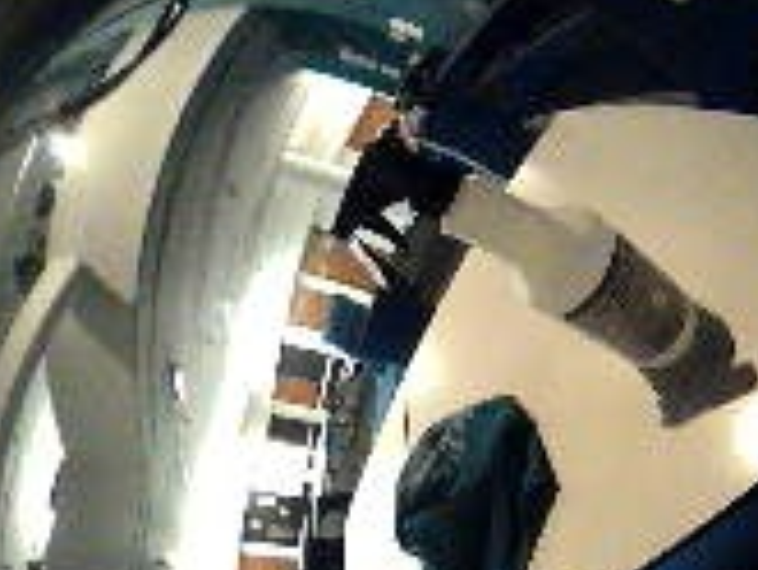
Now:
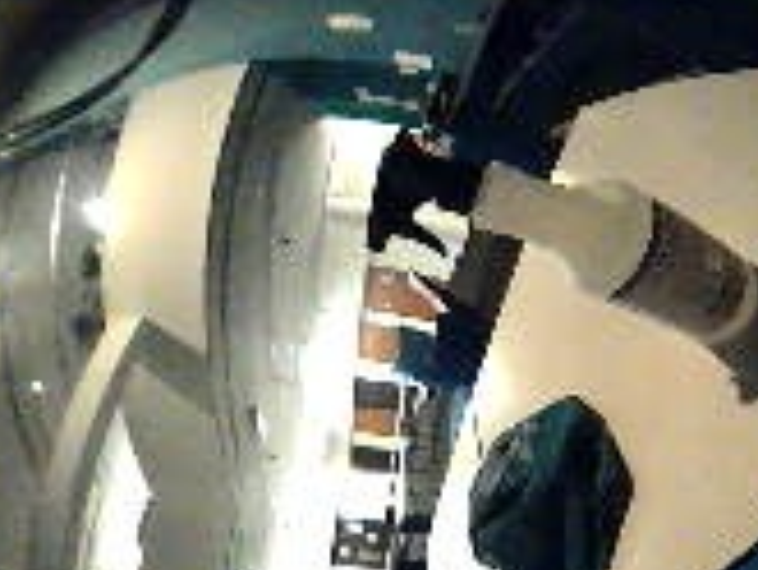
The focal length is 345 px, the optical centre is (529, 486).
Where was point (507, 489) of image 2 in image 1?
[437, 481]
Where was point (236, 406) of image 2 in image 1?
[159, 364]
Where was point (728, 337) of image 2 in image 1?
[660, 365]
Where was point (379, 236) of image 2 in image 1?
[347, 224]
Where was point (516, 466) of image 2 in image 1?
[447, 459]
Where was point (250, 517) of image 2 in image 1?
[163, 484]
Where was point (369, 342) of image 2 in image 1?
[301, 306]
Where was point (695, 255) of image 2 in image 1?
[644, 290]
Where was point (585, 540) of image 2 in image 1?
[509, 535]
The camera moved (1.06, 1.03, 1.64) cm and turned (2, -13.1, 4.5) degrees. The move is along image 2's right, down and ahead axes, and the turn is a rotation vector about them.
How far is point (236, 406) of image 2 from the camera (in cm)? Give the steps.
Match in image 1: (159, 364)
Lens distortion: too large to triangulate
Estimated depth: about 278.4 cm
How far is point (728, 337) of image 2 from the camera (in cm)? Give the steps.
Match in image 1: (660, 365)
Lens distortion: too large to triangulate
Estimated depth: about 24.2 cm
